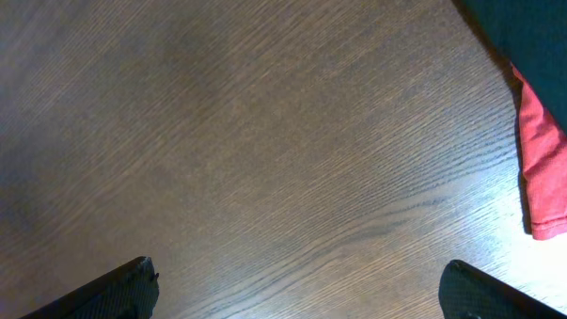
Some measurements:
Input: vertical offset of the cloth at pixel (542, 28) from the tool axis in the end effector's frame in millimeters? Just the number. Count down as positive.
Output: -69
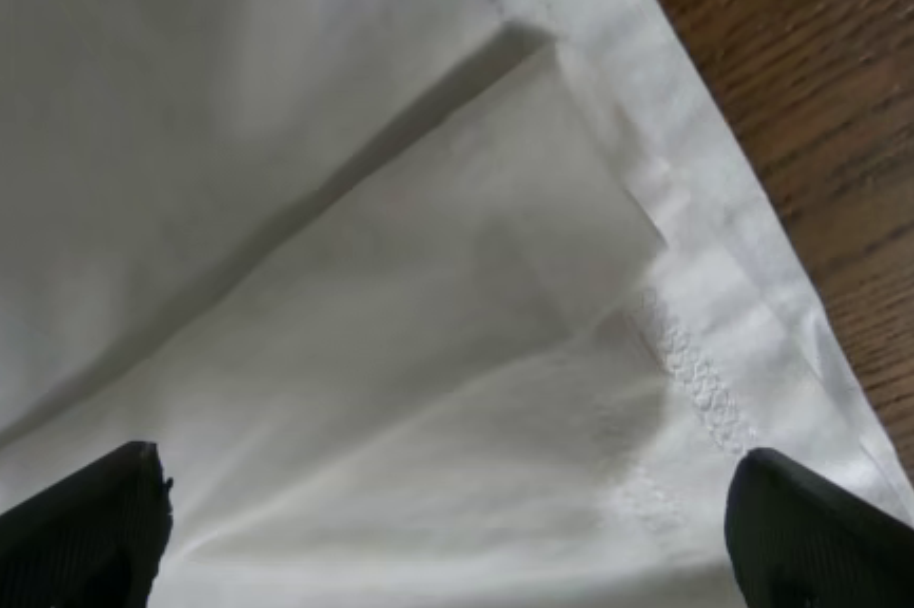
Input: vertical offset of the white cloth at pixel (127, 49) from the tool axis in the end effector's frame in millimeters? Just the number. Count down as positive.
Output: -47
